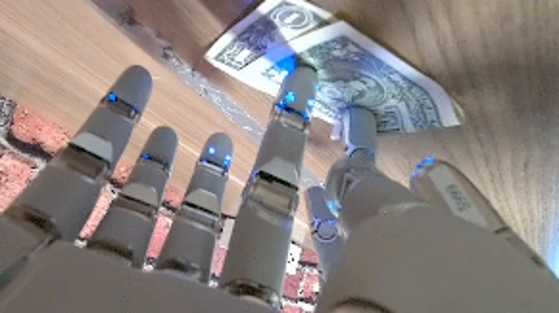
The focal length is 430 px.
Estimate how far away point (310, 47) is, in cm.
14.8
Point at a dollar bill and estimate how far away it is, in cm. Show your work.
Location: (365, 79)
Endpoints: (279, 44), (449, 126)
Size in the image = sqrt((449 - 279)^2 + (126 - 44)^2) = 189 px
Real size ≈ 7.3 cm
Depth = focal length * real size / size in the image = 430 * 7.3 / 189 = 16.6 cm
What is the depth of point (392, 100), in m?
0.161
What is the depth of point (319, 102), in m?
0.181
